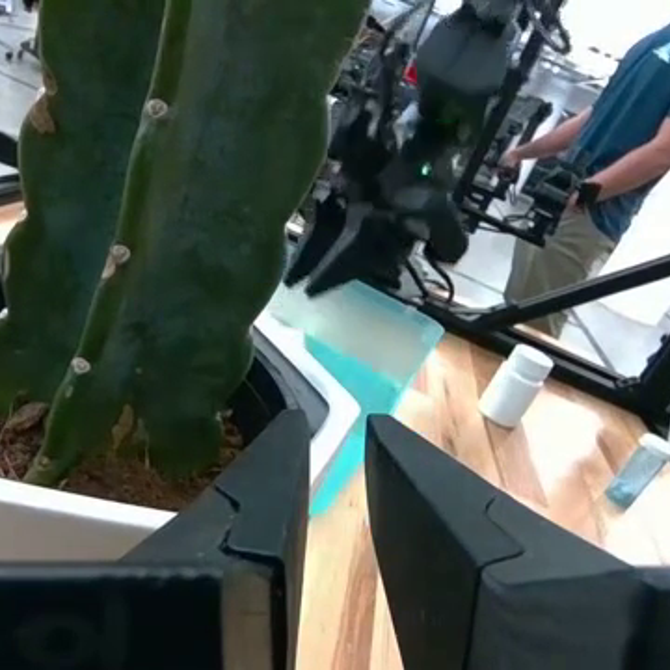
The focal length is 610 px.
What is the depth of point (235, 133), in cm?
13.3
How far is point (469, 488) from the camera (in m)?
0.075
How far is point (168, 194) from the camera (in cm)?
13.1
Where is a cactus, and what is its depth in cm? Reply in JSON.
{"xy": [227, 155], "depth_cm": 13.5}
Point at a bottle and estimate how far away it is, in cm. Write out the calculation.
Location: (652, 455)
Opposite edges: (617, 505), (662, 439)
Span in the image = sqrt((662 - 617)^2 + (505 - 439)^2) = 80 px
Actual span ≈ 6.9 cm
Depth = focal length * actual span / span in the image = 610 * 6.9 / 80 = 52.6 cm
